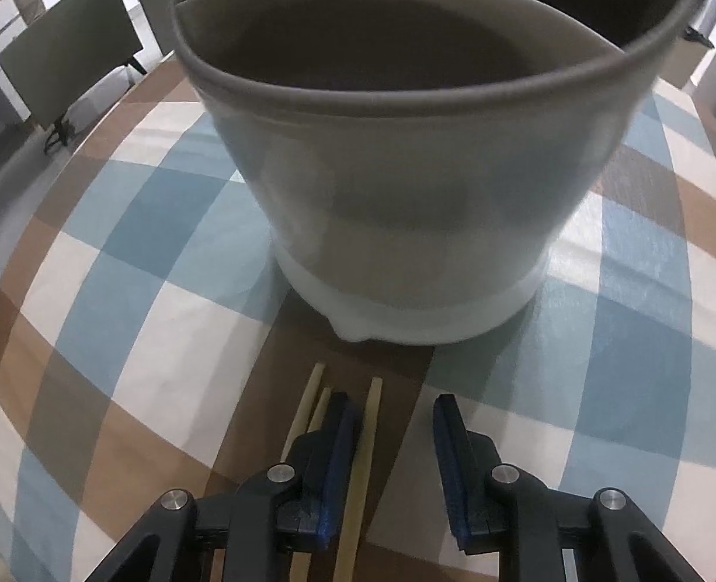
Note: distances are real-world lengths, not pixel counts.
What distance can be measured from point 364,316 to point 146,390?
0.347ft

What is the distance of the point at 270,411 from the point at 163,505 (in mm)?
67

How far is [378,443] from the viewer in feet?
0.399

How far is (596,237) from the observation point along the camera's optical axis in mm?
150

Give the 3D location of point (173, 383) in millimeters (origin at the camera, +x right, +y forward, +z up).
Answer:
(-81, 137, -38)

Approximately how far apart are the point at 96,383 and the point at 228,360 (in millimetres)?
79

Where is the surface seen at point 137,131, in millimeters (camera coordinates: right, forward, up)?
(-171, 219, 123)

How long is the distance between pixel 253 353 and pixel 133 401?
0.065 m

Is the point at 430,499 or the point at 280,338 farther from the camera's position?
the point at 280,338

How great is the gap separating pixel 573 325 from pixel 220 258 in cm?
16.1

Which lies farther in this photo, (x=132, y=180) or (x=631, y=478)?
(x=132, y=180)

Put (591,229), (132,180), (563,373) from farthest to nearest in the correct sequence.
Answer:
(132,180) > (591,229) > (563,373)

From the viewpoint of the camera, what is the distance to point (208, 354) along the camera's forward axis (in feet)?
0.463

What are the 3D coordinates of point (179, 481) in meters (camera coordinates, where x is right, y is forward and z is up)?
(-0.076, 0.119, -0.076)

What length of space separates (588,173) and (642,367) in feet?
0.387

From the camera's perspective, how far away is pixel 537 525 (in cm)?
5.4

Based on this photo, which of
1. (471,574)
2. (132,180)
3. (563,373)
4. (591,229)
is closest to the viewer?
(471,574)

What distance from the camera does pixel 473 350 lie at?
0.435 ft

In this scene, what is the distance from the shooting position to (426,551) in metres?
0.103

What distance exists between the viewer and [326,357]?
137mm

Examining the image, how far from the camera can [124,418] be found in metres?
0.132

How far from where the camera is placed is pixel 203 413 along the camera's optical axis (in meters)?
0.131

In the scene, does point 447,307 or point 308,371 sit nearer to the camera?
point 447,307
